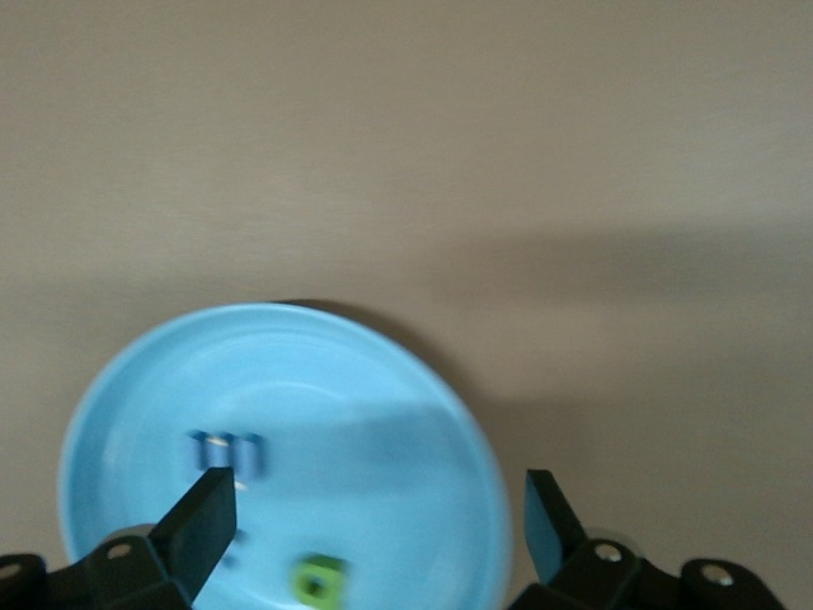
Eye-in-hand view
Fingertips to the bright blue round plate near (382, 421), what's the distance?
6.1 cm
